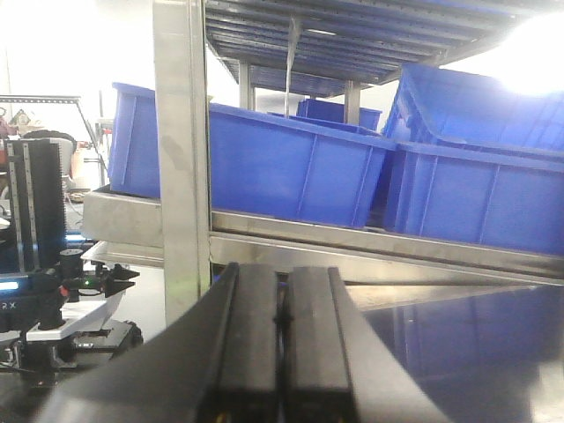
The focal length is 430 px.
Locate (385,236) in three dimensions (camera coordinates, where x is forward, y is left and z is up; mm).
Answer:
(675, -179, -71)

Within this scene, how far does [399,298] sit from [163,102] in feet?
1.36

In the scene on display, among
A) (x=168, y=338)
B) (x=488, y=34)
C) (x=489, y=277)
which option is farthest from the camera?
(x=488, y=34)

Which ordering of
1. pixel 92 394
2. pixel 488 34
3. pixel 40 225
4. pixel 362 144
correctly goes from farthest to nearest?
pixel 40 225 → pixel 488 34 → pixel 362 144 → pixel 92 394

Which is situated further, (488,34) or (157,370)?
(488,34)

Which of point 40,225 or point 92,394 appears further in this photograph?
point 40,225

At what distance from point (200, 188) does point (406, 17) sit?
2.957 ft

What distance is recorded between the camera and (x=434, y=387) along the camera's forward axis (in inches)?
15.73

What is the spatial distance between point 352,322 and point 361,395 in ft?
0.07

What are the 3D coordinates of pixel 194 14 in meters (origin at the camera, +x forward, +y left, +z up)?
(0.564, 0.099, 0.229)

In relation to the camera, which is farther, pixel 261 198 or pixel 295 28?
pixel 295 28

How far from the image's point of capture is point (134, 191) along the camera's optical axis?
70.1cm

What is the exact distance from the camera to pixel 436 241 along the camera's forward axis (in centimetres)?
68.0

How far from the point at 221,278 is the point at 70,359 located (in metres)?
2.01

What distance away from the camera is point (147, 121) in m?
0.68

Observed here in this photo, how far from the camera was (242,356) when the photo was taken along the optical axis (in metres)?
0.08

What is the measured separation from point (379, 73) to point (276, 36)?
2.032ft

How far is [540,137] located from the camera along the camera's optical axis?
93.9 cm

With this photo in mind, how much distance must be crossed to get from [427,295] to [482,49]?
949 mm

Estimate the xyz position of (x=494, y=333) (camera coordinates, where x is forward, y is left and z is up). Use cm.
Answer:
(50.3, -25.9, -16.5)

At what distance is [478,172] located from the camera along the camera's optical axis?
683mm

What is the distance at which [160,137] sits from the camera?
585 millimetres

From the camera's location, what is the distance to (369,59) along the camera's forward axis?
181.9 cm
